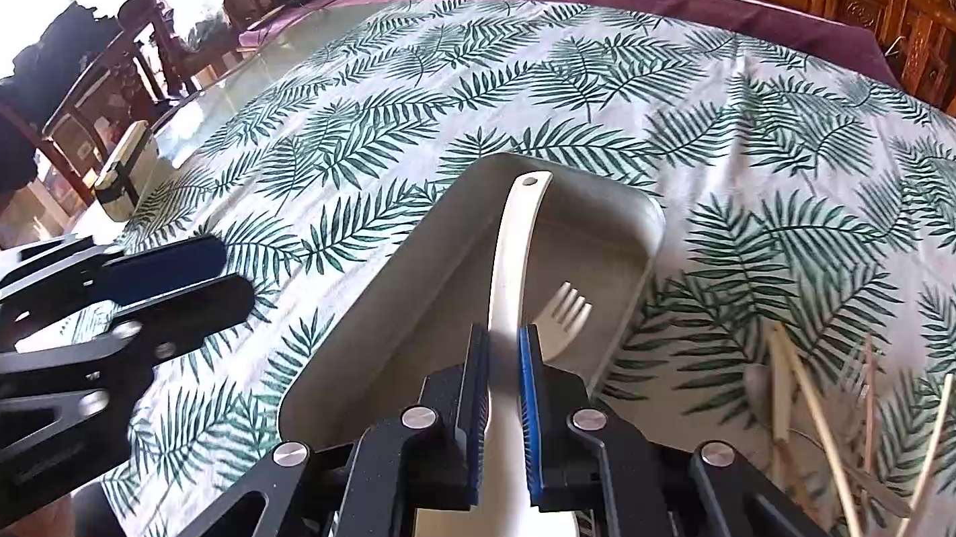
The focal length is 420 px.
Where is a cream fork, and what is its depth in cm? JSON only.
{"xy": [565, 313], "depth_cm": 22.1}
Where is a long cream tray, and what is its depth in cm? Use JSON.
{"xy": [405, 267], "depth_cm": 22.3}
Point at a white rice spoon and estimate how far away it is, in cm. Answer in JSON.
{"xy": [516, 253], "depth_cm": 13.8}
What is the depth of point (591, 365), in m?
0.213
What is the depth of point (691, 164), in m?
0.301
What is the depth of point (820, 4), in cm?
71.6
